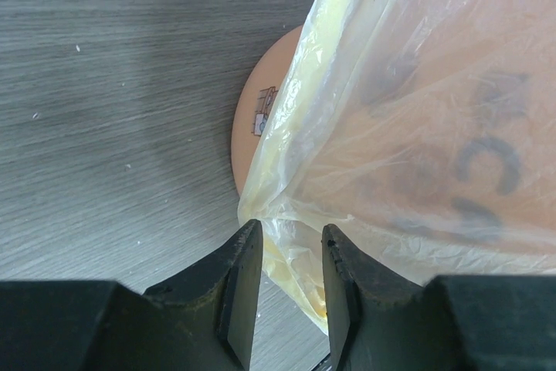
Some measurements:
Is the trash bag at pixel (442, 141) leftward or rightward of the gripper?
right
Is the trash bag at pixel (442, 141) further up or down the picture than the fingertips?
up
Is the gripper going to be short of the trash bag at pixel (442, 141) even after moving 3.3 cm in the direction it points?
yes
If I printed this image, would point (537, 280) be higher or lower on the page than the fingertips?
lower
